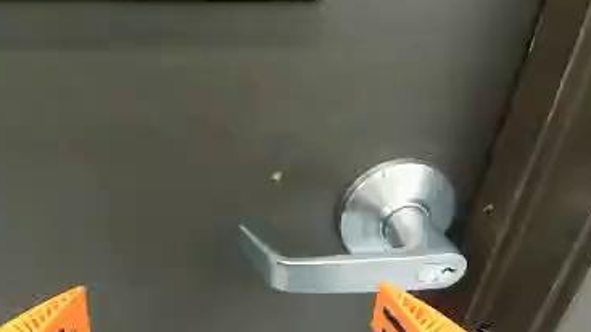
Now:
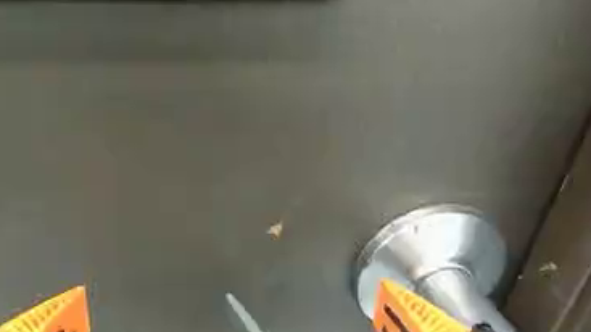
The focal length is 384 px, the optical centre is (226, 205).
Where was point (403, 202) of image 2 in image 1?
[373, 156]
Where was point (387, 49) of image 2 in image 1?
[358, 37]
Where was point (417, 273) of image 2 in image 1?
[386, 210]
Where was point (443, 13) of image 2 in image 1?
[398, 11]
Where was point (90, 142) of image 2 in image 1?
[140, 106]
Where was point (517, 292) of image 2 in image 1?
[467, 230]
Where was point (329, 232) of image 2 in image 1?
[317, 180]
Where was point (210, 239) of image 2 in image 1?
[226, 184]
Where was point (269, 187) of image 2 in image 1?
[272, 142]
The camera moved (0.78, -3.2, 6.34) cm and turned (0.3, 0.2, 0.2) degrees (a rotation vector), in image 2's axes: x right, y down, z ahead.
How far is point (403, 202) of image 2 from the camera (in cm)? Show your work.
In image 1: (373, 156)
Lens distortion: small
With the camera's turn undone = (373, 156) rotated by (-0.3, -0.2, -0.2) degrees = (371, 158)
Disparity in y = 158 − 202 = -44 px
Pixels from centre = 158 − 205 = -47 px
Depth = (focal length × move down − pixels from centre × move ahead) ÷ disparity = (384 × (-3.2) − (-47) × 6.34) ÷ (-44) = (-1228.8 − (-297.98)) ÷ (-44) = -930.82 ÷ (-44) = 21.2 cm
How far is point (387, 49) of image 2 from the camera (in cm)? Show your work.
In image 1: (358, 37)
Lens distortion: small
With the camera's turn undone = (358, 37) rotated by (-0.3, -0.2, -0.2) degrees = (356, 39)
Disparity in x = 356 − 387 = -31 px
Pixels from centre = 356 − 226 = 130 px
Depth = (focal length × move right − pixels from centre × move ahead) ÷ disparity = (384 × 0.78 − 130 × 6.34) ÷ (-31) = (299.52 − 824.2) ÷ (-31) = -524.68 ÷ (-31) = 16.9 cm
